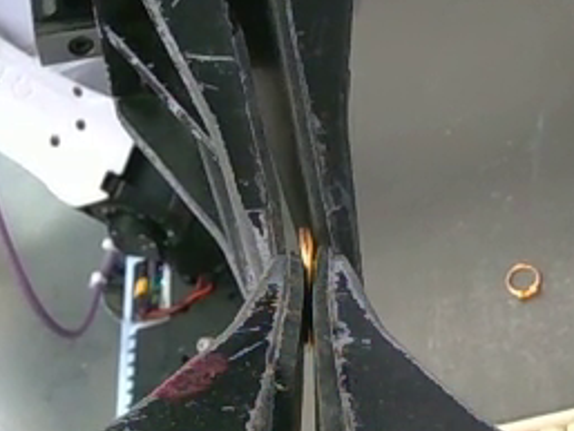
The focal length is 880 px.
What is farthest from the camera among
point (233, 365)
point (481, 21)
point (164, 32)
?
point (481, 21)

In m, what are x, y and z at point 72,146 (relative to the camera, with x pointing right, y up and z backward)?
(-0.132, 0.043, -0.548)

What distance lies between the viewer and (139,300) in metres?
0.705

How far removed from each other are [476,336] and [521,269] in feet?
0.173

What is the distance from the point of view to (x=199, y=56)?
155mm

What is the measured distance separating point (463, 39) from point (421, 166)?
115 millimetres

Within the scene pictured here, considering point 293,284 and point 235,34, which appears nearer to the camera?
point 293,284

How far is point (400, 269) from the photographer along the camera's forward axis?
0.613 metres

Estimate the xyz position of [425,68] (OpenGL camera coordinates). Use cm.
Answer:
(11.0, 11.6, -68.1)

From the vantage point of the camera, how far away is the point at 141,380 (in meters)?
0.669

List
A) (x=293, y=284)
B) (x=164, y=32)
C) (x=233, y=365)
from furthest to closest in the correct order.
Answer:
(x=164, y=32)
(x=293, y=284)
(x=233, y=365)

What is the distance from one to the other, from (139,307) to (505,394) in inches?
11.80

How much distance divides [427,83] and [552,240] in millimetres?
172

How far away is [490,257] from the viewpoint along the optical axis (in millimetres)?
584

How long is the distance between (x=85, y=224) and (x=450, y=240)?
0.333m

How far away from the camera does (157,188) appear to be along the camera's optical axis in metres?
0.577

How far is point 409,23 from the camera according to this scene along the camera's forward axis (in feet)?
2.330

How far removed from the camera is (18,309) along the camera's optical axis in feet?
2.511

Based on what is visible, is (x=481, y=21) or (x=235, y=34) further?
(x=481, y=21)

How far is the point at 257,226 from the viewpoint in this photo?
0.160 meters

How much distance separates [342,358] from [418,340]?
0.495 metres

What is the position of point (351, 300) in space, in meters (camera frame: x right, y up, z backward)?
(0.009, -0.011, -0.119)

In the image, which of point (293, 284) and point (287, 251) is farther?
point (287, 251)
